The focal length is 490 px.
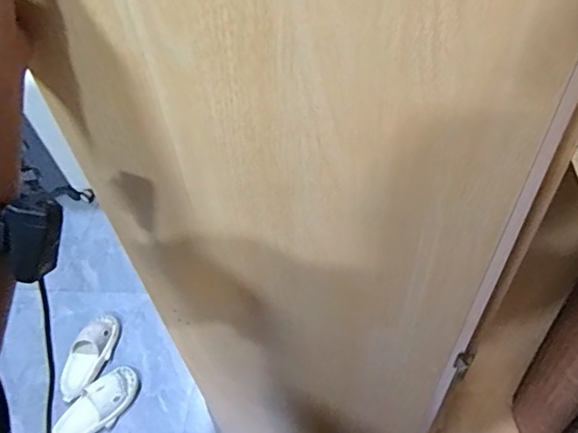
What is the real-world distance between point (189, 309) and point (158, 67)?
15.10 inches

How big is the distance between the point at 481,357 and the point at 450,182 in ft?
3.384

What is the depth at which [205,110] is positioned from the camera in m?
0.393

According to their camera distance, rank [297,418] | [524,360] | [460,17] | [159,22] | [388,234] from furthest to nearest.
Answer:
1. [524,360]
2. [297,418]
3. [388,234]
4. [159,22]
5. [460,17]

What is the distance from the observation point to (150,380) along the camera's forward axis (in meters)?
1.544

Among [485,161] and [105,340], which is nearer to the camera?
[485,161]

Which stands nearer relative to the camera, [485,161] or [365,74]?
[365,74]

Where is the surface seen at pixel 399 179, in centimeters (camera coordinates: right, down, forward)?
(9.5, -3.2, 41.7)

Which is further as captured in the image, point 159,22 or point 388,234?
point 388,234

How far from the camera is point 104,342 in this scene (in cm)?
160.1

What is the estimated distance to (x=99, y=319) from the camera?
5.431 feet

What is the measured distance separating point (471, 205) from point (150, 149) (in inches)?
11.33

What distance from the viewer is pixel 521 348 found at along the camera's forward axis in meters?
1.211

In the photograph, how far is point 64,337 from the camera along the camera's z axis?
175.4 cm

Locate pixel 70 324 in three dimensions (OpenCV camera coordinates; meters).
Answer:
(-0.775, 0.386, 1.764)

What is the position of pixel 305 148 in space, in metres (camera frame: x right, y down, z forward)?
(0.014, -0.057, 0.409)

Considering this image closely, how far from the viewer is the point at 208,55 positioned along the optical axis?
0.357 m

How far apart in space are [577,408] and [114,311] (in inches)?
55.46

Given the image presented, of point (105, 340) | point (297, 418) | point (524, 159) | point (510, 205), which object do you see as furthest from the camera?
point (105, 340)

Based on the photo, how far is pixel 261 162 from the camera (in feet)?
1.408

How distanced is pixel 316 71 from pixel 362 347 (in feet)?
1.482

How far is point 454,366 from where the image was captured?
2.279 ft

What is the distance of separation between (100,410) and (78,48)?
136.3 centimetres
